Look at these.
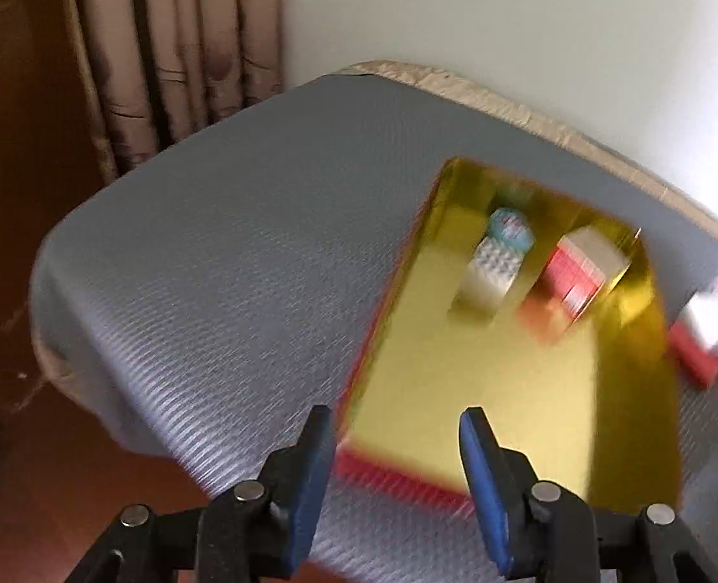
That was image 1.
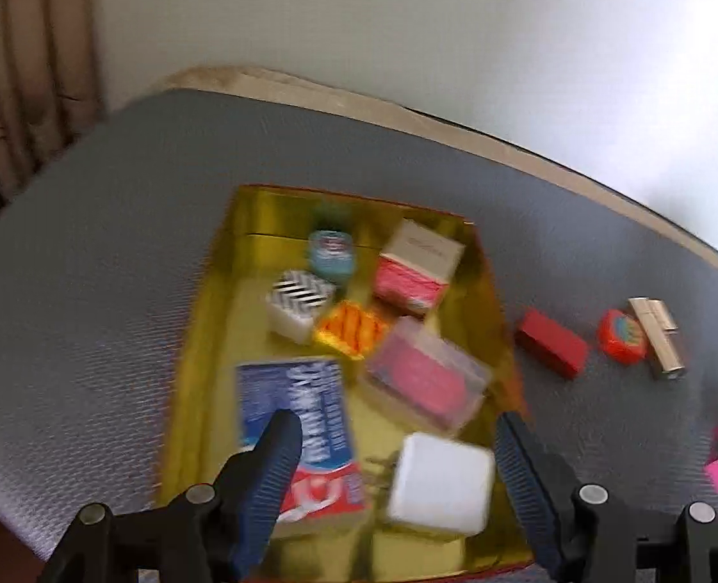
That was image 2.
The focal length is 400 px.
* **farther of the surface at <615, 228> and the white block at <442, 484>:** the surface at <615, 228>
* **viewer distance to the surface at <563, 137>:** 47.6 centimetres
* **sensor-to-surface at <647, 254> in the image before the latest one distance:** 24.3 centimetres
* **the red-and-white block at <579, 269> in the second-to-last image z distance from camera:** 25.0 centimetres
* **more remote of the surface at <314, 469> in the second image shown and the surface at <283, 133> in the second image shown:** the surface at <283, 133> in the second image shown
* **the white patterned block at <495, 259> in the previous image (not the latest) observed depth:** 25.8 centimetres
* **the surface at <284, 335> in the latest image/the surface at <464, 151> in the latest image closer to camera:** the surface at <284, 335> in the latest image
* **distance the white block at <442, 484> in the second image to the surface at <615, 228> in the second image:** 39.6 centimetres
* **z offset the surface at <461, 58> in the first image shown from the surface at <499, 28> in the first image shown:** 7.1 centimetres
